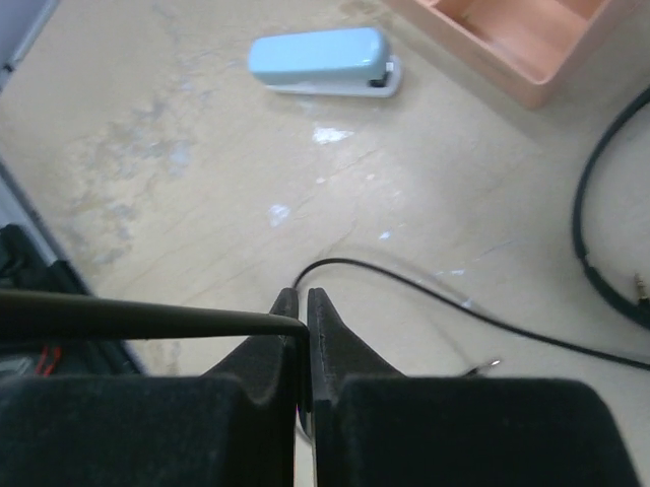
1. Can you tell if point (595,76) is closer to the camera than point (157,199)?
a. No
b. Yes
b
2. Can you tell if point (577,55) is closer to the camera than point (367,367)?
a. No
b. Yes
a
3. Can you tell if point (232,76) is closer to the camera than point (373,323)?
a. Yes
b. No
b
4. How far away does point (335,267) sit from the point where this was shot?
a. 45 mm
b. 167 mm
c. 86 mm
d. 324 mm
d
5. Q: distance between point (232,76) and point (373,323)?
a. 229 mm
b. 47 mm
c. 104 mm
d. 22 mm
a
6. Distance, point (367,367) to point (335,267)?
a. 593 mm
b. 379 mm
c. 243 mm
c
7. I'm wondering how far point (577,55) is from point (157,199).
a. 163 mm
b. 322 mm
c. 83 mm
b
